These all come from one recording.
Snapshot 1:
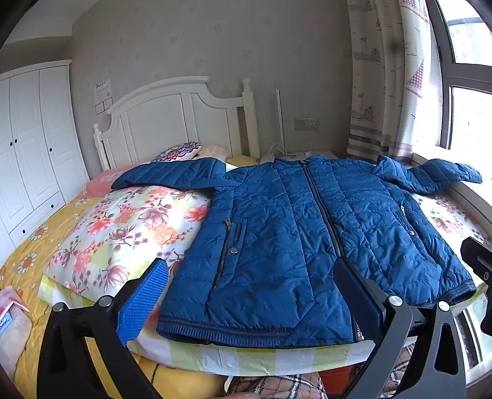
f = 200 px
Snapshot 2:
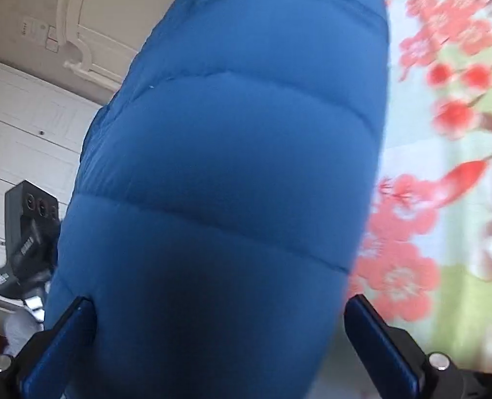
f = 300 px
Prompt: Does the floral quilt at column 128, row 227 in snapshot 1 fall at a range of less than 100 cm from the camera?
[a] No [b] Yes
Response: [b] Yes

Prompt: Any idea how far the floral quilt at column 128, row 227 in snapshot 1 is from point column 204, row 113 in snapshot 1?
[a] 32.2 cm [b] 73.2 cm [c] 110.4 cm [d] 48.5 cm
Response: [c] 110.4 cm

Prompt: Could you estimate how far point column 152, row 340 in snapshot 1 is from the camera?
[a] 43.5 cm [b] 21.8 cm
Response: [b] 21.8 cm

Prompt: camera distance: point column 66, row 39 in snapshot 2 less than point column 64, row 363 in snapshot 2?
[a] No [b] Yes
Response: [a] No

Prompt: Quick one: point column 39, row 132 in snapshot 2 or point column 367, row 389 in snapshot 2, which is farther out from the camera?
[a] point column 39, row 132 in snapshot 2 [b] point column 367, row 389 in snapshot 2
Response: [a] point column 39, row 132 in snapshot 2

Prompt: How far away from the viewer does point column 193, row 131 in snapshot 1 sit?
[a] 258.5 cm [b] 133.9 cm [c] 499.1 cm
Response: [b] 133.9 cm

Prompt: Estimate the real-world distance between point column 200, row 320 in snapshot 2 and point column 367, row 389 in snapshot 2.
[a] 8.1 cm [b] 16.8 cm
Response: [a] 8.1 cm

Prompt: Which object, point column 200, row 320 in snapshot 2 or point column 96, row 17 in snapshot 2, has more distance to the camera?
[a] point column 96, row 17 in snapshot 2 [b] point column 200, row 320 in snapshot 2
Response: [a] point column 96, row 17 in snapshot 2

